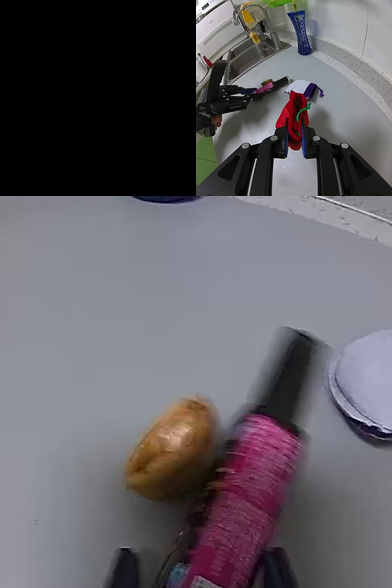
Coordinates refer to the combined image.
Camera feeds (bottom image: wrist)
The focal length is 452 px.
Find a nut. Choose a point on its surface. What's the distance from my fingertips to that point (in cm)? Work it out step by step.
Where the fingertips would meet: at (199, 570), depth ≈ 13.1 cm
Nut: at (171, 447), depth ≈ 13.8 cm
Ahead = object depth - fingertip depth = 13.8 - 13.1 = 0.7 cm
Right of the fingertips ≈ -0.9 cm
Down from the fingertips ≈ -3.7 cm
Straight-line distance = √(ahead² + right² + down²) = √(0.7² + (-0.9)² + (-3.7)²) = 3.9 cm
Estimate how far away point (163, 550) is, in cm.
13.7
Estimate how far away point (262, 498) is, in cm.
12.5
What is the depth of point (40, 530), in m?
0.13
